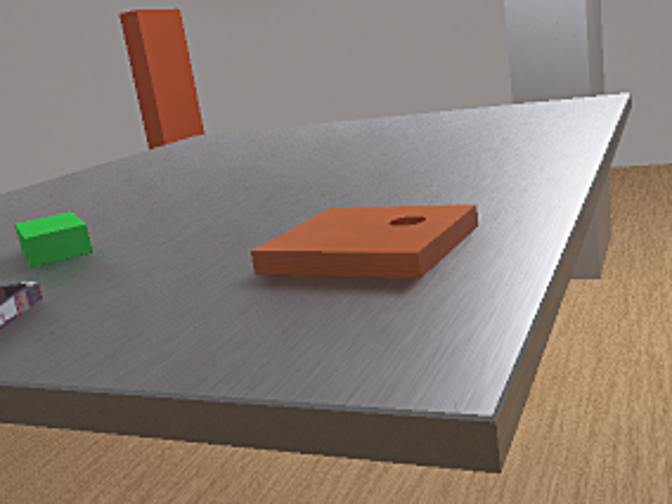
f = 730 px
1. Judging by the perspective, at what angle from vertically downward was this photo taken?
74°
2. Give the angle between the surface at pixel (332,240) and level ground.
1°
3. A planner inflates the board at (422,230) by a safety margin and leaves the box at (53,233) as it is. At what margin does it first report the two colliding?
23.6 cm
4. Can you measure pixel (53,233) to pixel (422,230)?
38.2 cm
